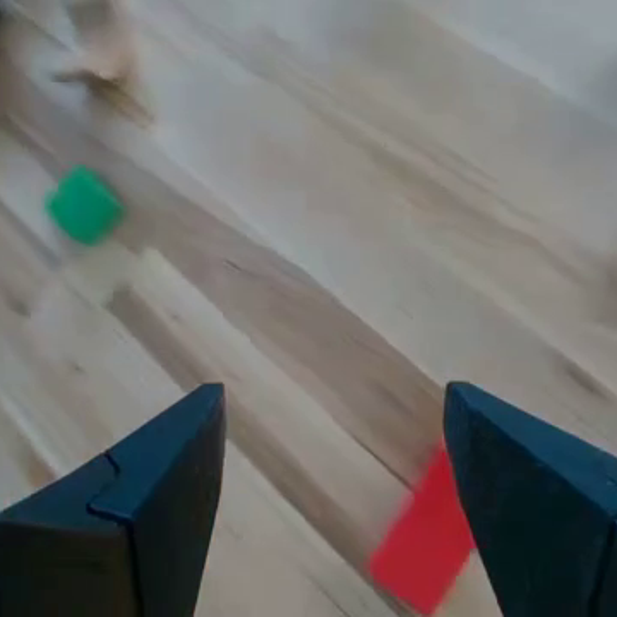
Quick check: width of the green block @ x=84, y=208?
Answer:
About 0.037 m.
